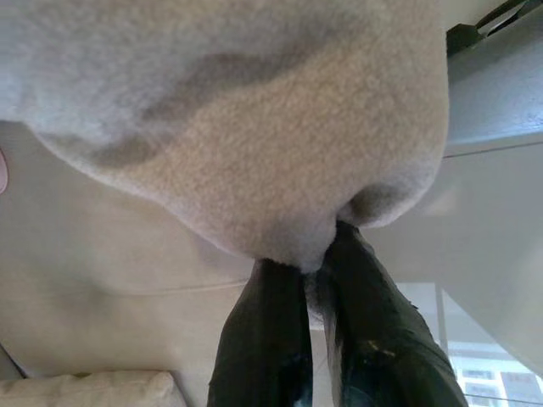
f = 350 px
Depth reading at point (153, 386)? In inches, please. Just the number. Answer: 18.4
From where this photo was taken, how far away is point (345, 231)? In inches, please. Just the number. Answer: 2.9
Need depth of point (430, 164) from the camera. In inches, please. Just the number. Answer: 2.6
